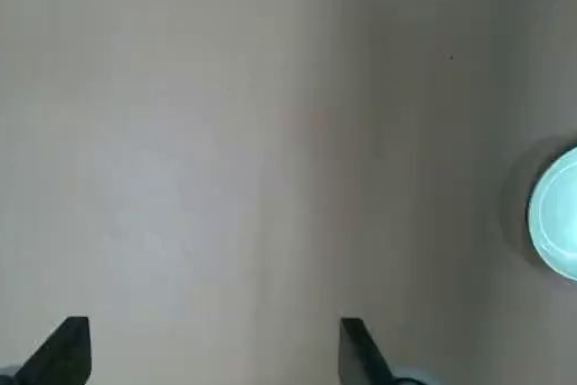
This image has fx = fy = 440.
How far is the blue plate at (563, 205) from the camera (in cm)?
59.7
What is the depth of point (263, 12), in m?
0.566
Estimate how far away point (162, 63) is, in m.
0.583
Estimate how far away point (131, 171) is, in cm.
61.2
